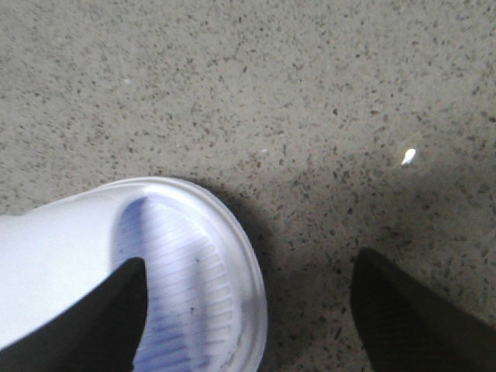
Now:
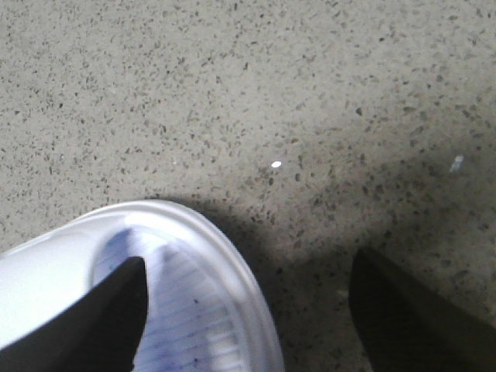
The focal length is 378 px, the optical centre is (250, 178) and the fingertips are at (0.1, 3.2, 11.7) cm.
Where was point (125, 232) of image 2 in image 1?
[140, 200]
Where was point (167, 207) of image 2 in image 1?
[175, 181]
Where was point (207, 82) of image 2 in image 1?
[210, 80]
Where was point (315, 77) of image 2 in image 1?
[301, 82]
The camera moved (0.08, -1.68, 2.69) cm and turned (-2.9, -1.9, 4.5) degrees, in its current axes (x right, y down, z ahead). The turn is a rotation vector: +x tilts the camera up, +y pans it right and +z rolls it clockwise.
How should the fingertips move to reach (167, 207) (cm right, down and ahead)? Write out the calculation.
Same point in image 1: (175, 181)
Lens distortion: small
Corrected for the turn = (175, 181) rotated by (2.9, 1.9, -4.5) degrees = (188, 167)
Shift in y = 167 - 207 = -40 px
Pixels from centre = 167 - 178 = -11 px
Depth = (focal length × move down - pixels from centre × move ahead) / shift = (378 × (-1.68) - (-11) × 2.69) / (-40) = (-635.04 - (-29.59)) / (-40) = -605.45 / (-40) = 15.1 cm
Right of the camera = (x - centre x) × depth / focal length = (167 - 250) × 15.1 / 378 = -3.3 cm
Down from the camera = (y - centre y) × depth / focal length = (207 - 178) × 15.1 / 378 = 1.2 cm
From the fingertips = (right, down, depth) - fingertips = (-3.3, 1.2, 15.1) - (0.1, 3.2, 11.7) = (-3.4, -2.0, 3.4) cm
Between the fingers? no
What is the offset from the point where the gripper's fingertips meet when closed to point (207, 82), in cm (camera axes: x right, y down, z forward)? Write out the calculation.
Same point in image 1: (210, 80)
Lens distortion: small
Corrected for the turn = (210, 80) rotated by (2.9, 1.9, -4.5) degrees = (214, 63)
Shift in y = 63 - 82 = -19 px
Pixels from centre = 63 - 178 = -115 px
Depth = (focal length × move down - pixels from centre × move ahead) / shift = (378 × (-1.68) - (-115) × 2.69) / (-19) = (-635.04 - (-309.35)) / (-19) = -325.69 / (-19) = 17.1 cm
Right of the camera = (x - centre x) × depth / focal length = (207 - 250) × 17.1 / 378 = -1.9 cm
Down from the camera = (y - centre y) × depth / focal length = (82 - 178) × 17.1 / 378 = -4.3 cm
From the fingertips = (right, down, depth) - fingertips = (-1.9, -4.3, 17.1) - (0.1, 3.2, 11.7) = (-2.0, -7.5, 5.4) cm
Between the fingers? no
